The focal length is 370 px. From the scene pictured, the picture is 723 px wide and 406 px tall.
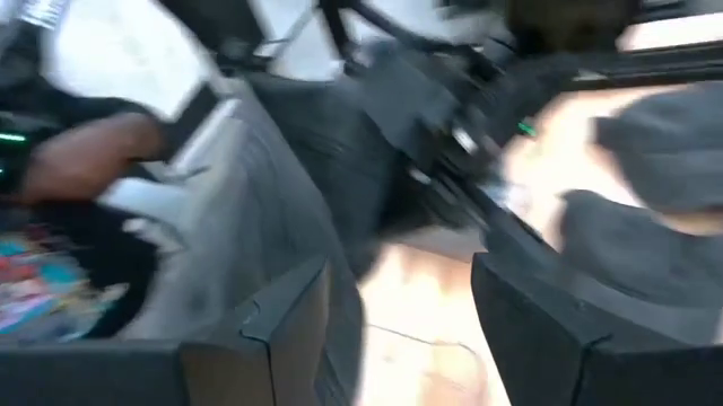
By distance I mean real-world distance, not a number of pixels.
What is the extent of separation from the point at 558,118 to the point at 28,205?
871mm

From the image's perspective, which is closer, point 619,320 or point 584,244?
point 619,320

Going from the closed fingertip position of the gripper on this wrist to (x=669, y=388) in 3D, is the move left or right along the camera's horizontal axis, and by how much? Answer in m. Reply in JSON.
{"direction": "right", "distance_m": 0.027}

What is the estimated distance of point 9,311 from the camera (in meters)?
0.60

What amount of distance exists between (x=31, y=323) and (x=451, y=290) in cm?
71.9

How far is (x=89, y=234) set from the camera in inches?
26.29

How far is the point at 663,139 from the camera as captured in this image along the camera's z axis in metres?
0.44

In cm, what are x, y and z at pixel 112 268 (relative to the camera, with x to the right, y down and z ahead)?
(-49.3, 12.6, 70.9)

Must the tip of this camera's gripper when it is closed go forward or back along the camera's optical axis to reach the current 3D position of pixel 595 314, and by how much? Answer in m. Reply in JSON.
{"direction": "back", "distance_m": 0.043}

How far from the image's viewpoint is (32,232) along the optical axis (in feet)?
1.96

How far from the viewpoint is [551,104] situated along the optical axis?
0.19 meters

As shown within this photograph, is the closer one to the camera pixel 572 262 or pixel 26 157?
pixel 572 262

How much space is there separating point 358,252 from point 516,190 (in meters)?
0.36

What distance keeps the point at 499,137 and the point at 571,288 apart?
28.8 cm

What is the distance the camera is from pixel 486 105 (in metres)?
0.18

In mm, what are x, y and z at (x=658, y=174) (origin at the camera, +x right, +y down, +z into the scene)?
(361, -38, 440)

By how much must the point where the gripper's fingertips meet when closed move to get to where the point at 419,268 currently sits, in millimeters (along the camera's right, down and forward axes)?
(66, 67, 379)

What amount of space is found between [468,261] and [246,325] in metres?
0.44

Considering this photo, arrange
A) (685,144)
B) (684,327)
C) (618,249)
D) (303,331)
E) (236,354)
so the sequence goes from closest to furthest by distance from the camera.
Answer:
1. (236,354)
2. (303,331)
3. (684,327)
4. (618,249)
5. (685,144)

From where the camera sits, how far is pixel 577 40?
170 millimetres

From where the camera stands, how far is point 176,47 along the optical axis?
2.31 metres

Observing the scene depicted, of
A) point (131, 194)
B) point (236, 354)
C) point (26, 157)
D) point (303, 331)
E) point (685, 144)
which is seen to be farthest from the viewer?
point (131, 194)

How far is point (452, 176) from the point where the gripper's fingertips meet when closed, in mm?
101

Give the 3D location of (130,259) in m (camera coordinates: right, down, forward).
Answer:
(-0.478, 0.113, 0.743)

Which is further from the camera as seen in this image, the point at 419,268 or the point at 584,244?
the point at 419,268

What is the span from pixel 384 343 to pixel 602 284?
0.24 m

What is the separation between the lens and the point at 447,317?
0.43 metres
